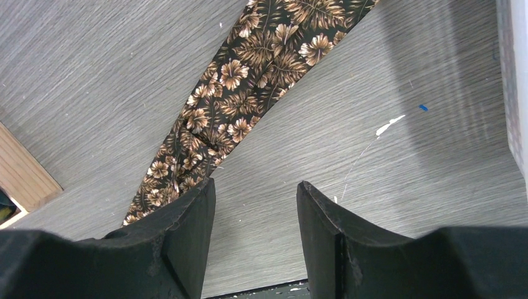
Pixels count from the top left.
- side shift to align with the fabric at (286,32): 24 mm to the right
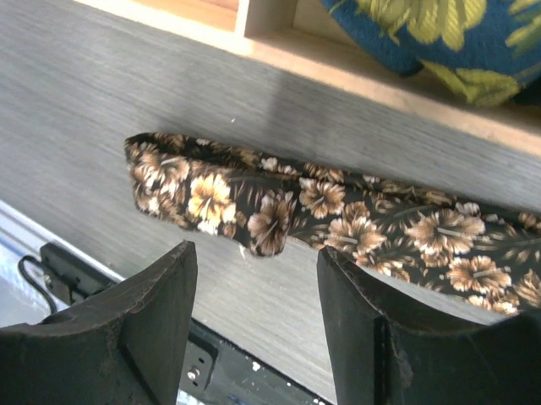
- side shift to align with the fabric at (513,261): 110 mm to the right
